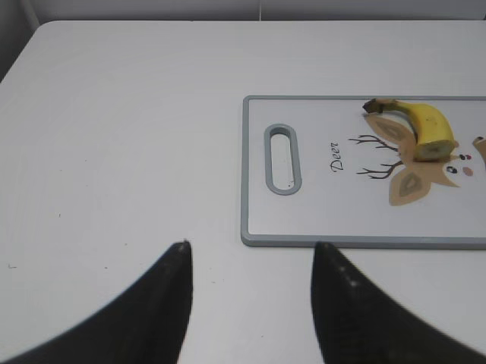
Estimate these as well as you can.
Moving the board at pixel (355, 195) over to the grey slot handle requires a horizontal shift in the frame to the left.
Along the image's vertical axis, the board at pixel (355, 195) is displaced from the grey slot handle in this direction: down.
